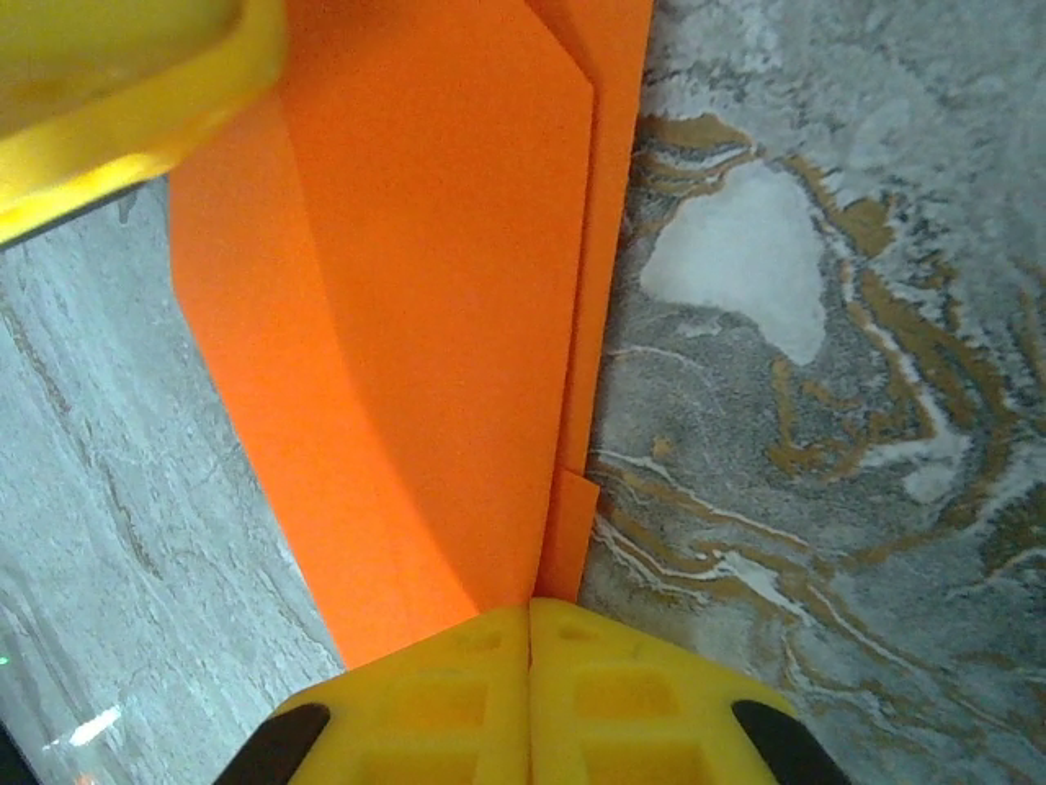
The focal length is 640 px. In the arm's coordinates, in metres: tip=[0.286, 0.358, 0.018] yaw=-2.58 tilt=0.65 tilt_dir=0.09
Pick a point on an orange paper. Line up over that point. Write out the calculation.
Orange paper: at (383, 270)
Spot straight below the gripper: (540, 628)
Error right in the picture ≈ -0.024 m
Error up in the picture ≈ 0.053 m
Picture right, in the arm's axes = (cos(yaw), sin(yaw)) = (cos(-2.58), sin(-2.58)) = (-0.846, -0.533)
Picture up, in the arm's axes = (-sin(yaw), cos(yaw)) = (0.533, -0.846)
Move = error right × picture right + error up × picture up = -0.024 × (-0.846, -0.533) + 0.053 × (0.533, -0.846) = (0.049, -0.032) m
Goal = tip + move = (0.286, 0.358) + (0.049, -0.032) = (0.335, 0.326) m
Length of the move = √(0.049² + (-0.032)²) = 0.059 m
Lined up before the move (within 0.02 m)? 0.059 ≥ 0.02, so no
